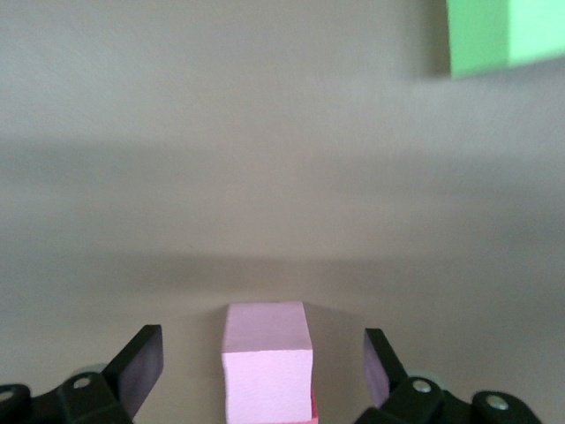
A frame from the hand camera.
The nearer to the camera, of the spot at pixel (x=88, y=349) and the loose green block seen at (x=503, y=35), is the loose green block seen at (x=503, y=35).
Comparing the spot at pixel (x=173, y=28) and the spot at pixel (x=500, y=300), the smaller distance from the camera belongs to the spot at pixel (x=173, y=28).
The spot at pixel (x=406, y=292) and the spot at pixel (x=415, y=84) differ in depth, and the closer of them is the spot at pixel (x=415, y=84).
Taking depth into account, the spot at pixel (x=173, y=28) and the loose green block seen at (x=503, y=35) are 0.202 metres apart.
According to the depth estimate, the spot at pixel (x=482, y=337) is 0.303 metres from the camera.
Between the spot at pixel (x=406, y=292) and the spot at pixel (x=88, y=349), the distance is 0.272 metres.
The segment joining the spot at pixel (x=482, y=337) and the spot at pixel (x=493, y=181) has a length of 0.141 metres.
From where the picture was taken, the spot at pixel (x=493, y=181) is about 0.265 metres away.
